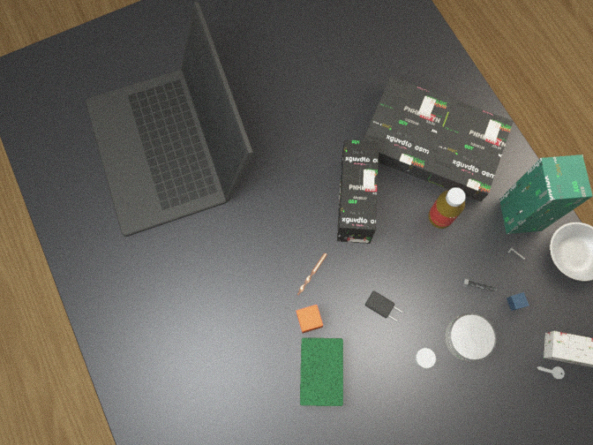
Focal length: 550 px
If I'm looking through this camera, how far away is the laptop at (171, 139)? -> about 111 centimetres
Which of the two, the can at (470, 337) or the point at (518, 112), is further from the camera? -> the point at (518, 112)
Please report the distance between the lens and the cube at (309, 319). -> about 97 centimetres
